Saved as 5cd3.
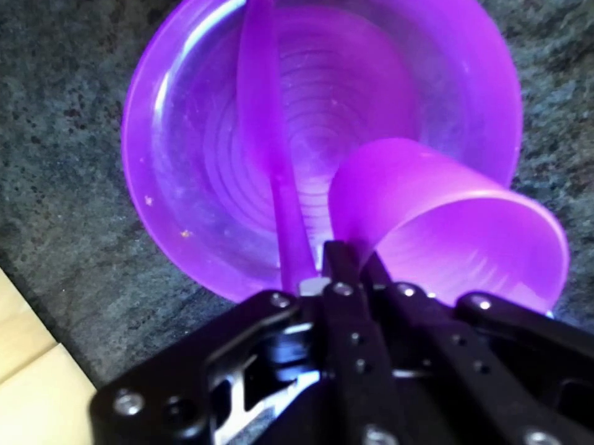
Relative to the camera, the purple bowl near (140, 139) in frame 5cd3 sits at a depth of 21.1 cm.
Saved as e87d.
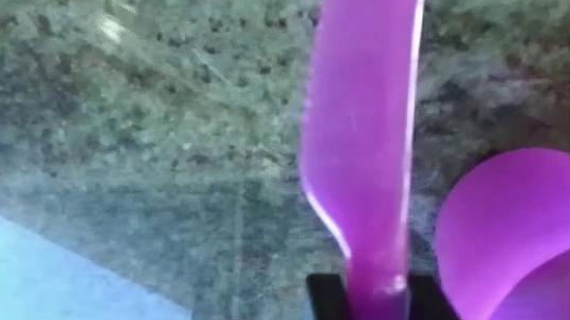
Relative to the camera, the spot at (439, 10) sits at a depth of 24.8 cm.
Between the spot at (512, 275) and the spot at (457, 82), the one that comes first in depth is the spot at (512, 275).
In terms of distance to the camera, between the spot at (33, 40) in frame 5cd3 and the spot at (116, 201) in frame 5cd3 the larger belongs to the spot at (116, 201) in frame 5cd3.
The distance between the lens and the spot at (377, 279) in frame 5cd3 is 14.1 cm.
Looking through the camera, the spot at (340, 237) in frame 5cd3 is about 17.7 cm away.
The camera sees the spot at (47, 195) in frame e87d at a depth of 26.4 cm.
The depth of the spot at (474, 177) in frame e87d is 25.7 cm.
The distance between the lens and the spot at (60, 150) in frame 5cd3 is 27.7 cm.
